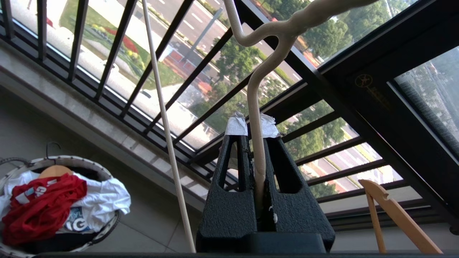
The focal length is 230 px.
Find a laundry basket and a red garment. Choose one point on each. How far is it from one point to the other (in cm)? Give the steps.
Laundry basket: at (94, 171), depth ≈ 82.0 cm
Red garment: at (43, 198), depth ≈ 64.4 cm
Difference across the image ≈ 5.9 cm
Depth difference = 82.0 - 64.4 = 17.6 cm
Straight-line distance = √(difference across the image² + depth difference²) = √(5.9² + 17.6²) = 18.6 cm
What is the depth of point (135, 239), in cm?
100.1
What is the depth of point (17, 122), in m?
0.94
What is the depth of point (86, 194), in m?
0.74
